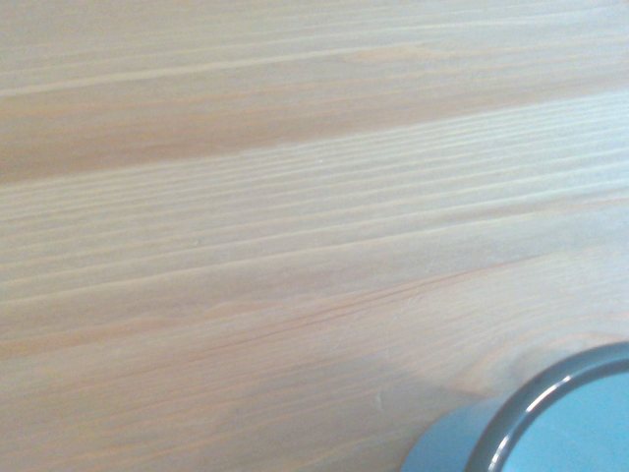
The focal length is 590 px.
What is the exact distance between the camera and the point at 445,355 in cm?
19.8

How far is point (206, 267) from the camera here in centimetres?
19.9

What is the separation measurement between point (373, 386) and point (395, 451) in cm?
2.0

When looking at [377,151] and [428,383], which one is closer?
[428,383]

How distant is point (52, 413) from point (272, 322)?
0.234 feet

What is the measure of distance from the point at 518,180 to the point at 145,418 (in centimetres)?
15.4

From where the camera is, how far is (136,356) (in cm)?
18.7

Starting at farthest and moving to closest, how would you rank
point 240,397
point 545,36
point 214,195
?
point 545,36 → point 214,195 → point 240,397

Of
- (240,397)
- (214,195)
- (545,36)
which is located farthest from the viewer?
(545,36)

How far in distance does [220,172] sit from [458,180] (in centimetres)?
8.7

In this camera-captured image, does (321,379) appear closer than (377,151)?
Yes

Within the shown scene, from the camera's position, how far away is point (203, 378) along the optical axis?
0.187 metres

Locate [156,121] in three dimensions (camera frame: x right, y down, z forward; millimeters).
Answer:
(-56, -44, 215)

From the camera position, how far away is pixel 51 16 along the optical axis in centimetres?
22.4

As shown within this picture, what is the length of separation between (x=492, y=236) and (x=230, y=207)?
0.308ft

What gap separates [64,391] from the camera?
0.182 metres

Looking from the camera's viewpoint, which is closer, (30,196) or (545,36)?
(30,196)

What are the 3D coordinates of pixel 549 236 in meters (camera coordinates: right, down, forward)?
(0.086, -0.003, 0.216)

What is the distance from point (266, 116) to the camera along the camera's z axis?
8.67 inches

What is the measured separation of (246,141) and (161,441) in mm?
105

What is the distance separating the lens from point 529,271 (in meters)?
0.211

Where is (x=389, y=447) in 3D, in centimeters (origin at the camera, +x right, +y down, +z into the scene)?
(2.4, 6.4, 18.6)

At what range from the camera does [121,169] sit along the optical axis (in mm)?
207
